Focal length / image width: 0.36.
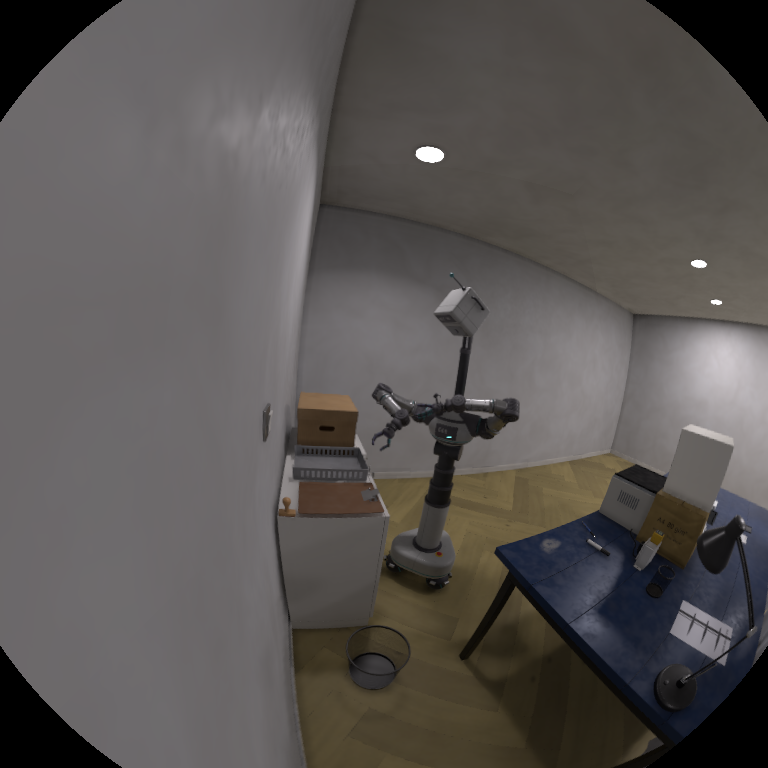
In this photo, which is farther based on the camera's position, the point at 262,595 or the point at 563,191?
the point at 563,191

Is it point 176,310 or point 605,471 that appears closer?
point 176,310

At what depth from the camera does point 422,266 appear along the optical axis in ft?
8.464

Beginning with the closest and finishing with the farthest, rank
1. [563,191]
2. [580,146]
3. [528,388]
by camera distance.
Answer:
[580,146]
[563,191]
[528,388]

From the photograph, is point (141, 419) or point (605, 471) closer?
point (141, 419)

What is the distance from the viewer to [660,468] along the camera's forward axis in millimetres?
2930

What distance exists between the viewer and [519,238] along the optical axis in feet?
7.813

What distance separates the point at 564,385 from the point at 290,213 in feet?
12.821

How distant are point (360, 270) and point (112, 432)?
257.9 cm

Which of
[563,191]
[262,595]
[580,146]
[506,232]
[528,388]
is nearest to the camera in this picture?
[262,595]

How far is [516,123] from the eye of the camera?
0.877 meters

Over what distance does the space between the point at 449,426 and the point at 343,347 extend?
151.3cm

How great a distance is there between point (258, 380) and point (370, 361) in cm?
205.6

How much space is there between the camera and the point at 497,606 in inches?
30.92

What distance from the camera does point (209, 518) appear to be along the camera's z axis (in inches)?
10.08

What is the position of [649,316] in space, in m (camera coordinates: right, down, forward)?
(4.774, -1.214, 3.319)

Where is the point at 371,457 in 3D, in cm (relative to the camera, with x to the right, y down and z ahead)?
(-12.8, 75.5, 280.7)

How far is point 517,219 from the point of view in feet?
6.540

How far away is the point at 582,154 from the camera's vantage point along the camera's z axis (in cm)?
90.9

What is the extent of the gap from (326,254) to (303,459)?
6.084ft

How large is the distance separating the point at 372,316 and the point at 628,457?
511.9 cm

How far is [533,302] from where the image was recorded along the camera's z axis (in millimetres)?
2987

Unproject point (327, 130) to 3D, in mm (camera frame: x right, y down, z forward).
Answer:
(-319, -1433, 1101)
